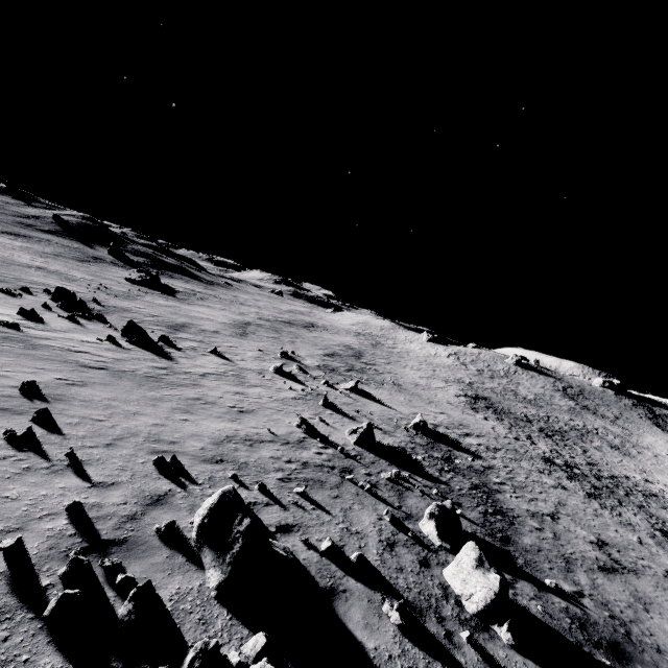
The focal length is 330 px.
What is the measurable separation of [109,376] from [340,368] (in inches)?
1025

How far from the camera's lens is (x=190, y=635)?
4.82 m

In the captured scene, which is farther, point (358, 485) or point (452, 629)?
point (358, 485)

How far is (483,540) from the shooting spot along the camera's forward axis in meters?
11.9

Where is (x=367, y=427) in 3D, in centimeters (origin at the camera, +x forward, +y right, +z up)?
(1770, 180, -495)

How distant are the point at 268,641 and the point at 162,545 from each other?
2603mm

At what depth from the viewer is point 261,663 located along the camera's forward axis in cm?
451

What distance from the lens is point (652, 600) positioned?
1214 cm

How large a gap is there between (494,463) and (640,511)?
10.5 metres

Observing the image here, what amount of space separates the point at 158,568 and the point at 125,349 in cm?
1778

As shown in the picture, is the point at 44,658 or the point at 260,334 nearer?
the point at 44,658

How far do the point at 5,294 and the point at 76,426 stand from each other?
23554mm

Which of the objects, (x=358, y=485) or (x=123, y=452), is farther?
(x=358, y=485)

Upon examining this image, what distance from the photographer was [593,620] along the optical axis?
9562 mm

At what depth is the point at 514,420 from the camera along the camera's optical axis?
41.6 m

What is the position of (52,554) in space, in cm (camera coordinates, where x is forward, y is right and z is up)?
(513, -432, -339)

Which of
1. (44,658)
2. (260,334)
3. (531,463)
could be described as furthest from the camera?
(260,334)

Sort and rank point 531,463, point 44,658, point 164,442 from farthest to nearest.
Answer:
1. point 531,463
2. point 164,442
3. point 44,658

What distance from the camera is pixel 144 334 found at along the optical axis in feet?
76.2

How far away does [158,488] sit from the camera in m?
7.78

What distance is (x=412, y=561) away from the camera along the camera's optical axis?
29.9 feet

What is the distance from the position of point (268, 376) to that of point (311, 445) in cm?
1124

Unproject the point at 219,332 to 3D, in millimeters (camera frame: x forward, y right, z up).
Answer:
(37688, -12896, 177)
